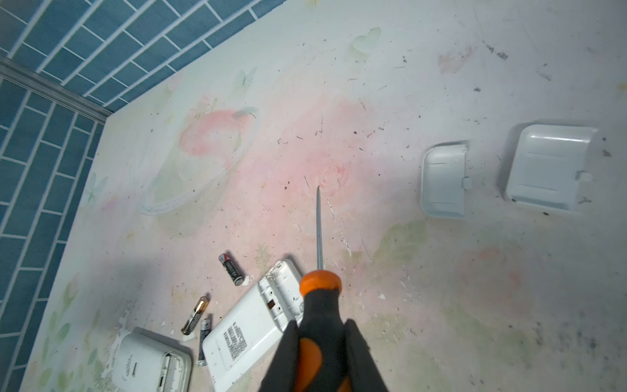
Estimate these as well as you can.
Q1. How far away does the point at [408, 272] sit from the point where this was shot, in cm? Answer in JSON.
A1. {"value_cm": 17.6}

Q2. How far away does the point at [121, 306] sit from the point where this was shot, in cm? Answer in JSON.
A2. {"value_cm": 34.5}

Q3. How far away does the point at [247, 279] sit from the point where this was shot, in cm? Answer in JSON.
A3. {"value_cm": 24.7}

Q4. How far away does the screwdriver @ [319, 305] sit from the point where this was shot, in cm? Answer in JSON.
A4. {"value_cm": 8.8}

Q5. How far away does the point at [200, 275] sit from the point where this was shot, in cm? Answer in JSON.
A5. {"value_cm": 28.2}

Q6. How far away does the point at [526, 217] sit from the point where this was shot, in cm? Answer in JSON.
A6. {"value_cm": 15.2}

